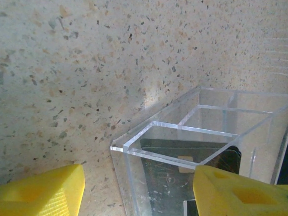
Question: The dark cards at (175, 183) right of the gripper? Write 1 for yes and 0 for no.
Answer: 1

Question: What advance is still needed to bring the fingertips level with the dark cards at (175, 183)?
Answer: 11 mm or so.

